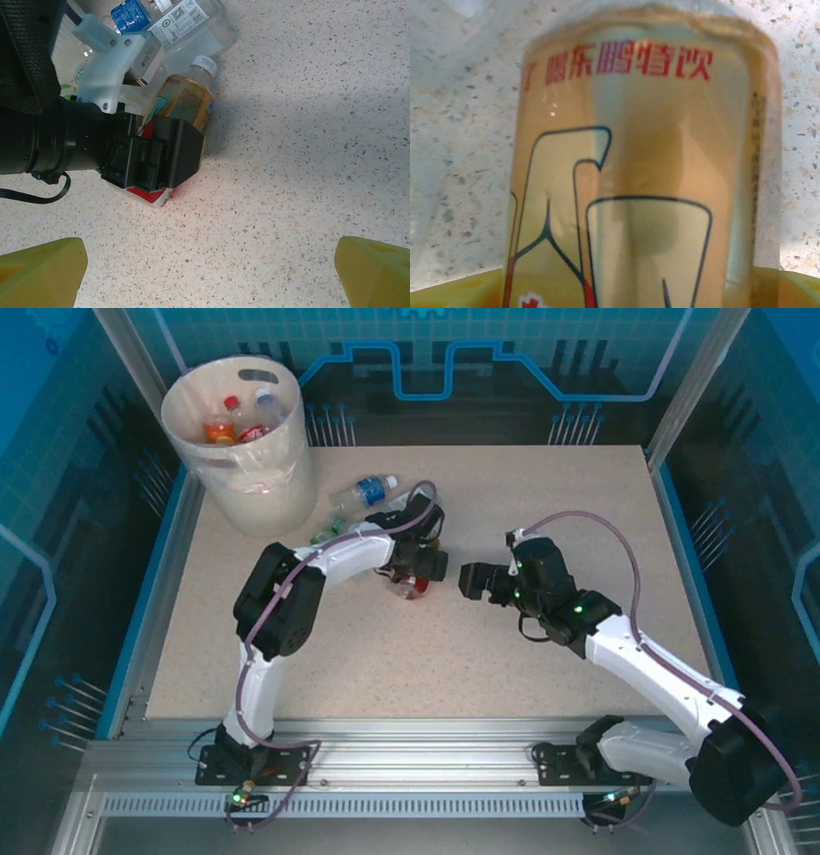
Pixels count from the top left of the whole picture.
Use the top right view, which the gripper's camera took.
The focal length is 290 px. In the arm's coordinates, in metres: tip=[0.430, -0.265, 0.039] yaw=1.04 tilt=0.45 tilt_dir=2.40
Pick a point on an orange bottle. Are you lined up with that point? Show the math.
Orange bottle: pixel (640, 177)
Where the gripper would land: (644, 285)
Gap right in the image ≈ -0.003 m
Gap up in the image ≈ 0.035 m
Image right, in the arm's axes = (cos(yaw), sin(yaw)) = (cos(1.04), sin(1.04)) = (0.506, 0.862)
Image up, in the arm's axes = (-sin(yaw), cos(yaw)) = (-0.862, 0.506)
Move = gap right × image right + gap up × image up = -0.003 × (0.506, 0.862) + 0.035 × (-0.862, 0.506) = (-0.032, 0.015) m
Target = tip + move = (0.430, -0.265) + (-0.032, 0.015) = (0.398, -0.250) m
Length of the move = √((-0.032)² + 0.015²) = 0.035 m
Lined up (within 0.02 m)? 0.035 ≥ 0.02, so no
